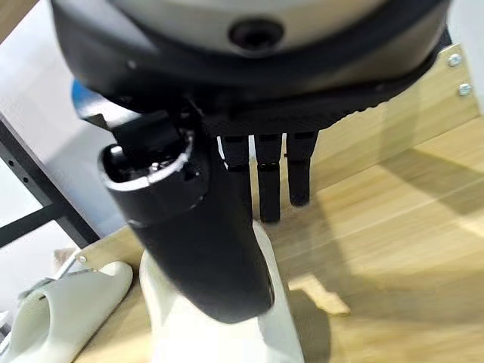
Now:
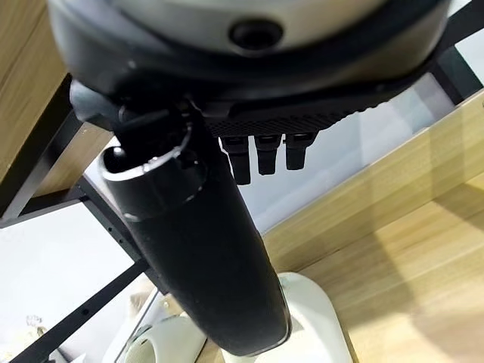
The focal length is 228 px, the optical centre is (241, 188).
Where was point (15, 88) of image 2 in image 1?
out of view
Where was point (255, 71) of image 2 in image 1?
on the gripper
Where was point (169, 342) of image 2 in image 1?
[74, 297]
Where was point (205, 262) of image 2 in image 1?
on the gripper
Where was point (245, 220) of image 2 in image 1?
on the gripper
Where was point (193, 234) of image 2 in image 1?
on the gripper
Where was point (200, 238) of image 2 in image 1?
on the gripper
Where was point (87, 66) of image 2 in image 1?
on the gripper
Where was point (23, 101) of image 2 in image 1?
out of view
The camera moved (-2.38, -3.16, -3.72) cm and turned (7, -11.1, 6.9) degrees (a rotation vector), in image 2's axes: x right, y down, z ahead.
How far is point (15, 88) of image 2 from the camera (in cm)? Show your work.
Same point in image 1: out of view, so can't triangulate
Depth ≈ 19.2 cm
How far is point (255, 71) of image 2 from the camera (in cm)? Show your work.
Same point in image 1: it moves with the camera, so can't triangulate
Depth ≈ 4.8 cm
